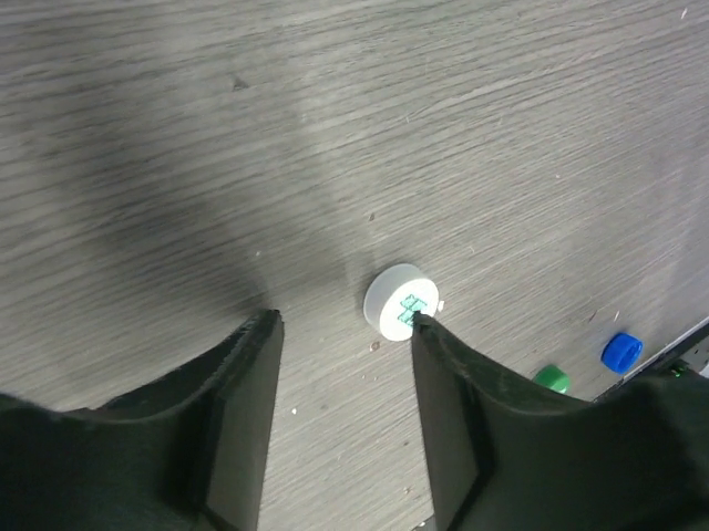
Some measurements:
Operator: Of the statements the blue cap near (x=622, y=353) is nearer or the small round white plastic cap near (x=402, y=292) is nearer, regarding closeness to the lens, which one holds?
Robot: The small round white plastic cap is nearer.
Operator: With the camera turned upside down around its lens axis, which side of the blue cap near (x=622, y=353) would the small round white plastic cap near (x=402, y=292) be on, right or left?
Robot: Right.
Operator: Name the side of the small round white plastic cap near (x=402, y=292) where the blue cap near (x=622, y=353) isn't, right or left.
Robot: Left.
